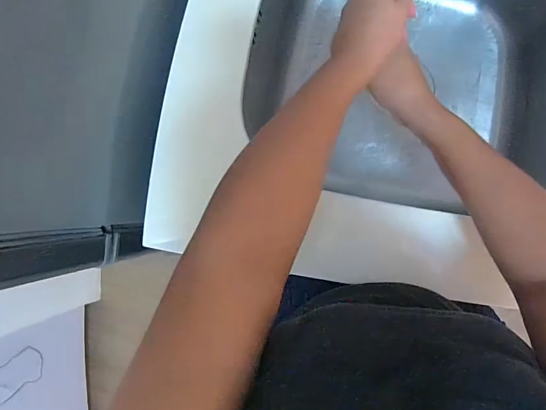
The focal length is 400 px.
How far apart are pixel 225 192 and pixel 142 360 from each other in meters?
0.132

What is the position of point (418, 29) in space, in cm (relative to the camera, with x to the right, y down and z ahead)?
(23.3, -29.9, 59.4)

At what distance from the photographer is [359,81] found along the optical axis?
0.327 metres

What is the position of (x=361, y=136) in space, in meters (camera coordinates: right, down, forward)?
(0.139, -0.110, 0.626)

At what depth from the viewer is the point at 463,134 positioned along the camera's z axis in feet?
1.069

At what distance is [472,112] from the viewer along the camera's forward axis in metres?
0.578

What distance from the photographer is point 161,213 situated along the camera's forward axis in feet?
1.474

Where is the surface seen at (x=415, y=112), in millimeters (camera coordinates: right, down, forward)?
(129, -88, 348)

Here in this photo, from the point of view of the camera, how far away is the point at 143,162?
1.490 feet

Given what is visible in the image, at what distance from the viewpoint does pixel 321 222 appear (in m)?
0.431

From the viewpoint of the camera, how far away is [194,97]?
44.2 cm

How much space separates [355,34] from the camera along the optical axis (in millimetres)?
326

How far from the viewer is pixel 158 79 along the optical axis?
1.475 ft
